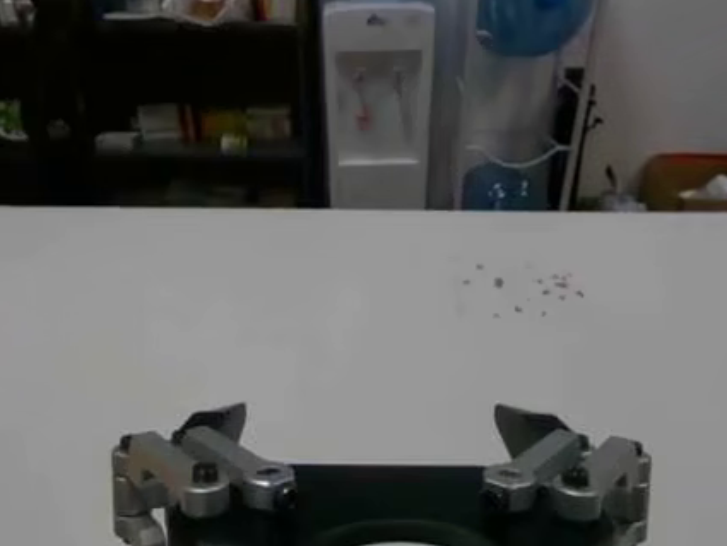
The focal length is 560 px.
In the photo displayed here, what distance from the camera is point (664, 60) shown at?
1877mm

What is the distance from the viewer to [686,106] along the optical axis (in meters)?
1.951

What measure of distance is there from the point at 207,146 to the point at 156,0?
1.477 feet

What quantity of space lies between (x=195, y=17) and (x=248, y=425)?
147.1 centimetres

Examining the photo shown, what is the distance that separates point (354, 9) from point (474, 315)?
1.240m

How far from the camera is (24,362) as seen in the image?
42.4 centimetres

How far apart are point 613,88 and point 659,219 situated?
5.003ft

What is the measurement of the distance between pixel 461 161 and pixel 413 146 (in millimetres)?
189

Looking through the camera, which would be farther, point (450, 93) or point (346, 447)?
point (450, 93)

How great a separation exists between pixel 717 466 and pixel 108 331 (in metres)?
0.444

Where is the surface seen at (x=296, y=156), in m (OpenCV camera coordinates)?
(-0.211, -0.364, 1.758)

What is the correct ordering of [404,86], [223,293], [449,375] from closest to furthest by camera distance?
[449,375] → [223,293] → [404,86]

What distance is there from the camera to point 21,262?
552 mm

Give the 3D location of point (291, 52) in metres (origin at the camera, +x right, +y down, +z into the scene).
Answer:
(-0.236, -0.719, 1.826)

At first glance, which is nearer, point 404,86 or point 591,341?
point 591,341

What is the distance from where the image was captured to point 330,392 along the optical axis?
39.4 centimetres

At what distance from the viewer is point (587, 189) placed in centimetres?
201.4

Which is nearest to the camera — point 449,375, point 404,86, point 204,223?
point 449,375

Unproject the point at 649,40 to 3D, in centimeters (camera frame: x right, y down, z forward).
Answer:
(92.5, -75.4, 184.4)

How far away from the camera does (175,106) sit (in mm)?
1872

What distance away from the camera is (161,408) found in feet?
1.252

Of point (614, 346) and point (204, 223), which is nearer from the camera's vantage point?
point (614, 346)

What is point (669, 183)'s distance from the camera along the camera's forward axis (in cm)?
190.9
